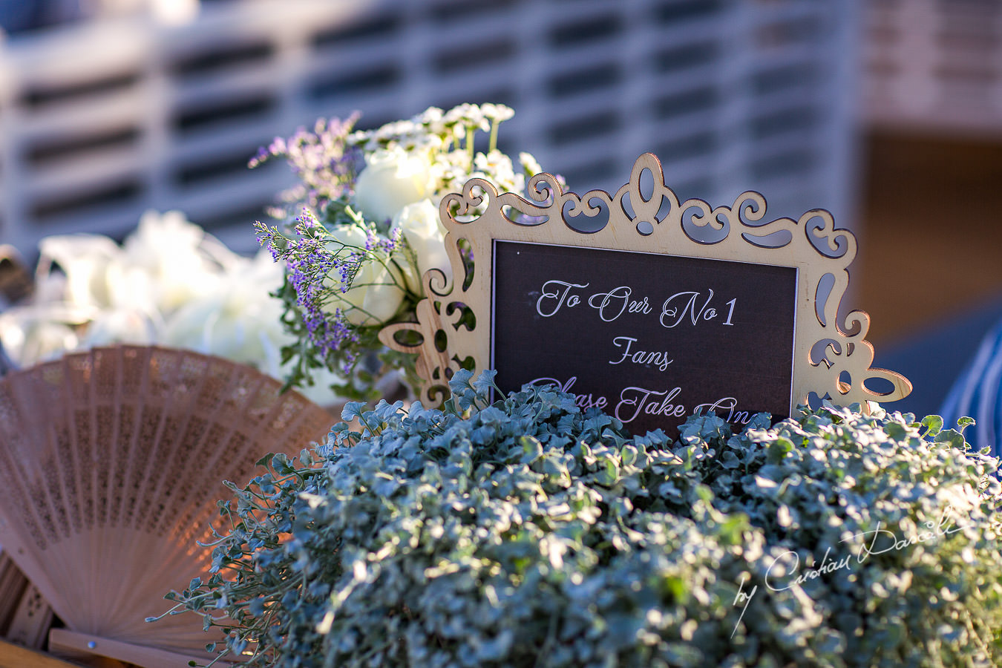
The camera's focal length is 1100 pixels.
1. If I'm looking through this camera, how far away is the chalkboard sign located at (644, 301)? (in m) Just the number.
0.587
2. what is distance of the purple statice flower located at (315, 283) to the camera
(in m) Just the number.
0.565
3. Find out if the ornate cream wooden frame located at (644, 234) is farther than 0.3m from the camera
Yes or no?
yes
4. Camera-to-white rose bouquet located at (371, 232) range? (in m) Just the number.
0.581
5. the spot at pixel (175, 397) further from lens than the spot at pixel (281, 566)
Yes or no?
yes
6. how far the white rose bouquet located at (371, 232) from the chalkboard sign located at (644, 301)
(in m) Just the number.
0.150
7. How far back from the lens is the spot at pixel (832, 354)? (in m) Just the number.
0.576
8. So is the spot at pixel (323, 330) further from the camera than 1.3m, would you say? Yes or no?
no
